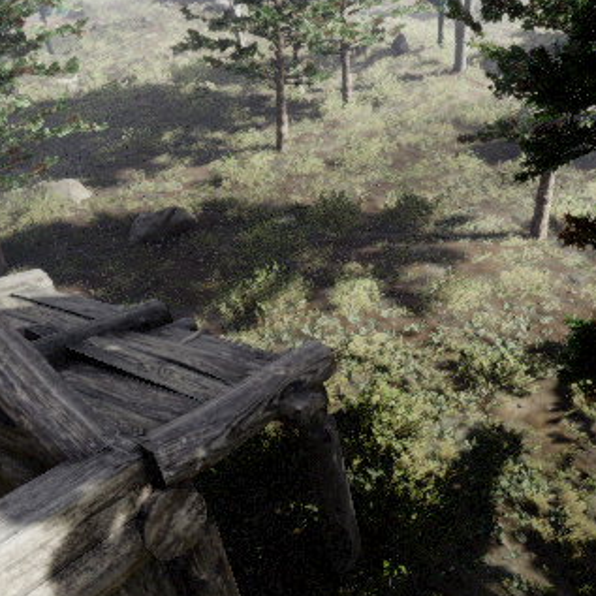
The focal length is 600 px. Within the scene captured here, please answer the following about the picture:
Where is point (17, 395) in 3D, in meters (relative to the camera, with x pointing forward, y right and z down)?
(4.24, -1.94, 0.70)

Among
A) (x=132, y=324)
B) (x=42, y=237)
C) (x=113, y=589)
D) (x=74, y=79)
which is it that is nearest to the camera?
(x=113, y=589)

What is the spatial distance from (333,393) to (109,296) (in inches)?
256

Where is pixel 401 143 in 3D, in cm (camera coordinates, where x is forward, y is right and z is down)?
(2182, 373, -540)

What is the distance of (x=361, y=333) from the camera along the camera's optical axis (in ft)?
38.3

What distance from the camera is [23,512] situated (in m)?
3.56

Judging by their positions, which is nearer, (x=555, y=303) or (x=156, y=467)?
(x=156, y=467)

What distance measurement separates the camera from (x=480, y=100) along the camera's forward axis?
2480 cm

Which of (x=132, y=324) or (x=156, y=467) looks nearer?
(x=156, y=467)

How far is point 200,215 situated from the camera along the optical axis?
17.9 m

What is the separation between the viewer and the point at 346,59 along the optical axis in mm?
25030

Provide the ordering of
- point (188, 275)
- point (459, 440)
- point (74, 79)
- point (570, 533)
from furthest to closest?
point (74, 79) > point (188, 275) > point (459, 440) > point (570, 533)

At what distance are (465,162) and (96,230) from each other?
37.9ft

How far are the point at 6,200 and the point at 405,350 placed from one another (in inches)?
509

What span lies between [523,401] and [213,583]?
716 centimetres

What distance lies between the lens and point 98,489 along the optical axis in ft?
12.4

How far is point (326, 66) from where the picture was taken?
30945mm

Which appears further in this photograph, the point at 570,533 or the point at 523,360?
the point at 523,360

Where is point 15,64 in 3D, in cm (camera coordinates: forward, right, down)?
(1199, -528, -433)

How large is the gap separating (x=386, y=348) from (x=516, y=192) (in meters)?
9.05

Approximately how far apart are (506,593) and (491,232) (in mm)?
10668

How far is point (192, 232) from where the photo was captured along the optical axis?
16996 mm

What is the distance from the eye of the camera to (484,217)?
54.7 ft
